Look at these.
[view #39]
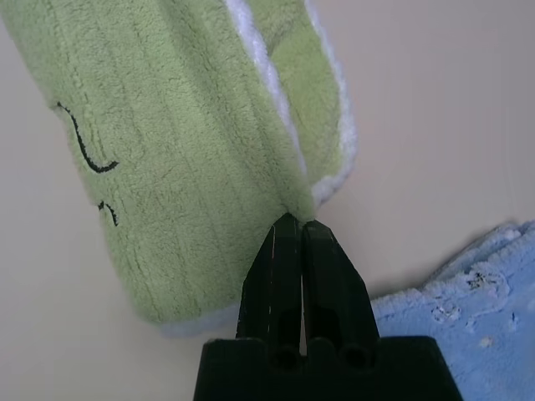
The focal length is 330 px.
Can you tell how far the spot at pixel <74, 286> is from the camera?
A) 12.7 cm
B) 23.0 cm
A) 12.7 cm
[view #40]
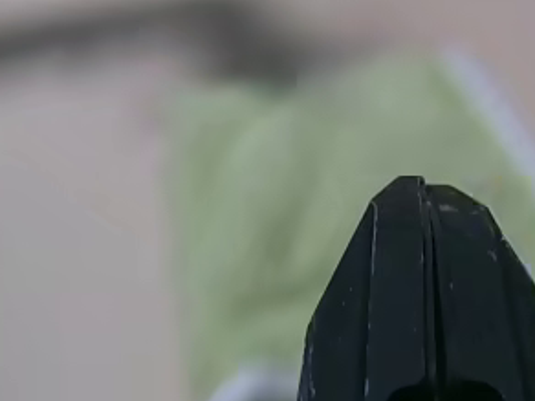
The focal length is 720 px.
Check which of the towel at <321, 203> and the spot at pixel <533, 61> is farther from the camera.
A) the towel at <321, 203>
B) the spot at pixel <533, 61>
B) the spot at pixel <533, 61>
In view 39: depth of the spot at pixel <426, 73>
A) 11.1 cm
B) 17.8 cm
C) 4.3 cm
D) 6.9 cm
B) 17.8 cm
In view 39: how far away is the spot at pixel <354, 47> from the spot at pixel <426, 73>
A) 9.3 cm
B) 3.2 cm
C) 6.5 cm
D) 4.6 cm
D) 4.6 cm
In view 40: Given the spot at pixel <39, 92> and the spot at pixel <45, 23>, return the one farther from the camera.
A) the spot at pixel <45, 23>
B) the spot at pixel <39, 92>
A) the spot at pixel <45, 23>
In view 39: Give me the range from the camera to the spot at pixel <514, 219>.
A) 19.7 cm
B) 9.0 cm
A) 19.7 cm
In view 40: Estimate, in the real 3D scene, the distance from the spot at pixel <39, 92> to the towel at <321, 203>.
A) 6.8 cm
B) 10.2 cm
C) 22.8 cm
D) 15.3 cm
D) 15.3 cm
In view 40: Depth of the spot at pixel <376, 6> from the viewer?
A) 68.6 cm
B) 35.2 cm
B) 35.2 cm
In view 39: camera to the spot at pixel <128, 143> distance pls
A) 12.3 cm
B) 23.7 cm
A) 12.3 cm
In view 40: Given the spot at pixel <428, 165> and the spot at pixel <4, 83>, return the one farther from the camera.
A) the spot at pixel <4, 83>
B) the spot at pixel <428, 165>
A) the spot at pixel <4, 83>
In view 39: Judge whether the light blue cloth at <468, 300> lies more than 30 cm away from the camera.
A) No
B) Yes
A) No
